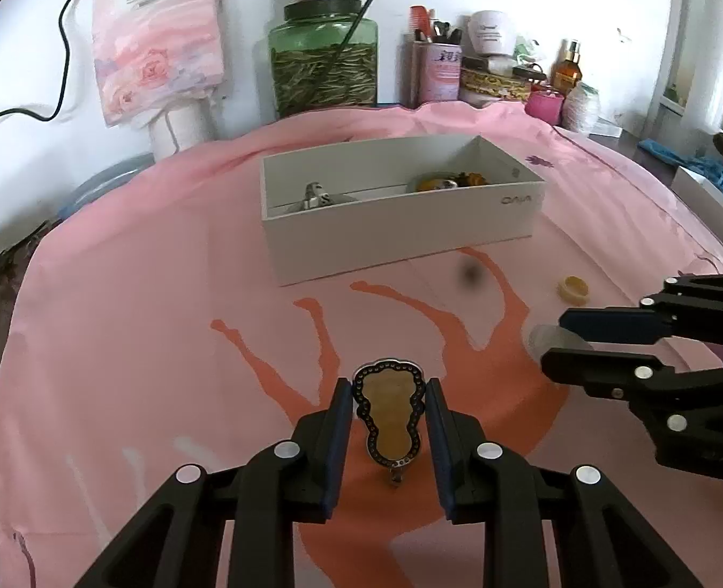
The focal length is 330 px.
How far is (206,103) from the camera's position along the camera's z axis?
0.873ft

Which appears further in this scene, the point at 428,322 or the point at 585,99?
the point at 585,99

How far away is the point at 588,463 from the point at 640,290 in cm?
14.8

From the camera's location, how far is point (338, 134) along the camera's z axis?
308mm

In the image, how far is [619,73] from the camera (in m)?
0.446

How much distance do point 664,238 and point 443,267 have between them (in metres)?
0.261

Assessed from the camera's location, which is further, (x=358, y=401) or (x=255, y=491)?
(x=358, y=401)

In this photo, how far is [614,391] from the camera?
93 millimetres

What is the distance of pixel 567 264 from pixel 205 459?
24.6cm

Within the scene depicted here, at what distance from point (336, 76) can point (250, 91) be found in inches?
5.05

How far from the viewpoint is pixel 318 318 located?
174 millimetres

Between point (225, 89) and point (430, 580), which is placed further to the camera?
point (225, 89)

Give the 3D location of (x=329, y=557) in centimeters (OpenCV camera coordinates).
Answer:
(-1.4, 9.6, 9.2)

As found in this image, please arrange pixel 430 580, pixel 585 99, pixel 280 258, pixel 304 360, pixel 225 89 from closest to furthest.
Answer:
pixel 430 580, pixel 304 360, pixel 280 258, pixel 225 89, pixel 585 99

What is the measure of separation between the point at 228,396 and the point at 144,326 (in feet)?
0.271

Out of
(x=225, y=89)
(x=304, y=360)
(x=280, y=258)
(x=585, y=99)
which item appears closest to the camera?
(x=304, y=360)

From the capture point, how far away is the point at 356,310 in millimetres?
178

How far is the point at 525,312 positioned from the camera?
0.560 ft

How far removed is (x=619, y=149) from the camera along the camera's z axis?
42.9 cm

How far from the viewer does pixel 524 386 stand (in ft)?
0.456

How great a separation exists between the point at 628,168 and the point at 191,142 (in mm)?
530

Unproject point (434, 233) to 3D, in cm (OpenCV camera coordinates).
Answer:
(4.4, -3.7, 19.4)

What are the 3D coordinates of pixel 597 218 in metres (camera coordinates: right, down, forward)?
(0.215, -0.072, 0.240)
